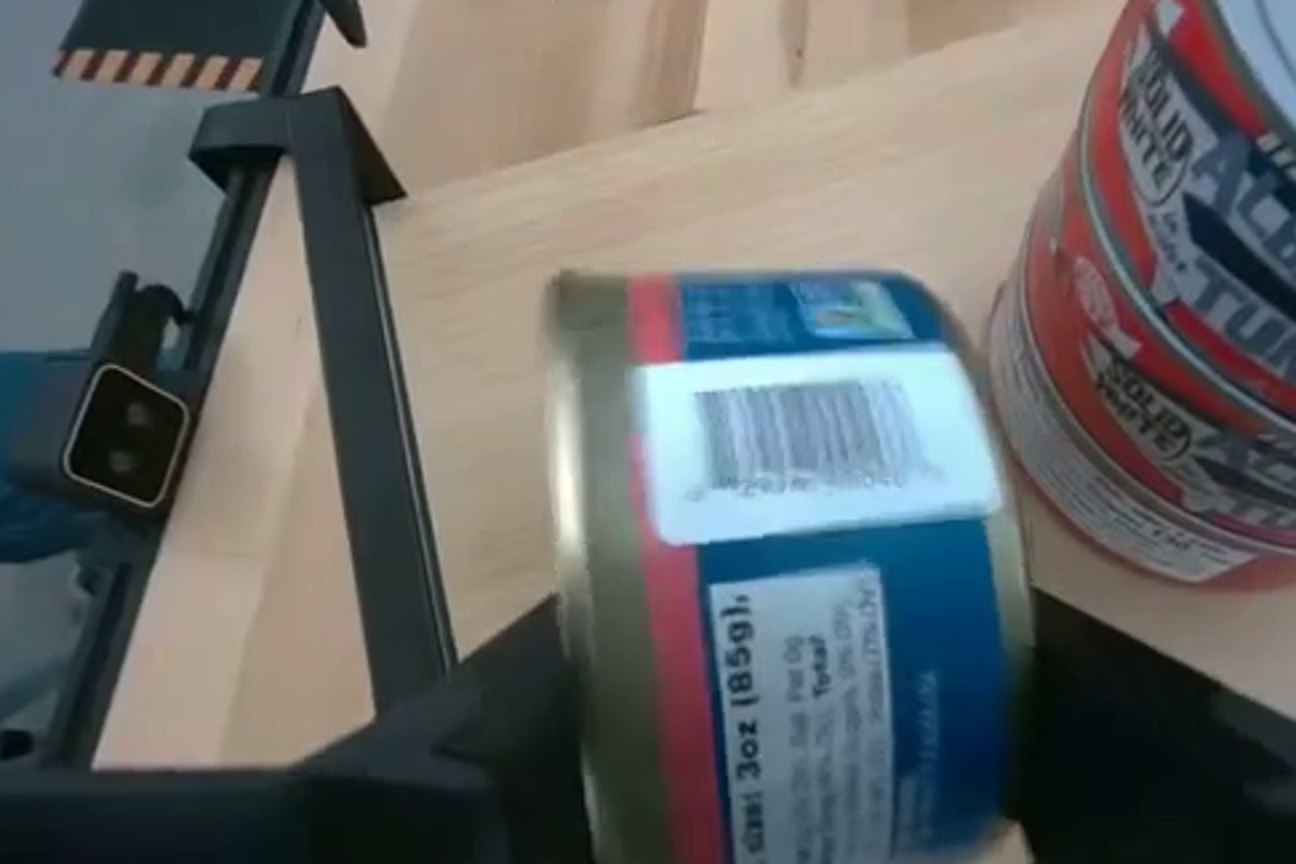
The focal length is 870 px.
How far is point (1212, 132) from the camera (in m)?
0.084
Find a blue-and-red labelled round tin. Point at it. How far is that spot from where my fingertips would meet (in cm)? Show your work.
Where the fingertips would meet: at (819, 597), depth ≈ 10.9 cm
Blue-and-red labelled round tin: at (785, 566), depth ≈ 7.5 cm
Ahead = object depth - fingertip depth = 7.5 - 10.9 = -3.4 cm
Right of the fingertips ≈ -0.6 cm
Down from the fingertips ≈ -0.8 cm
Total distance = √(ahead² + right² + down²) = √((-3.4)² + (-0.6)² + (-0.8)²) = 3.5 cm
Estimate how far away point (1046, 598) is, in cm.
9.2
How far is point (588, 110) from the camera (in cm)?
37.8
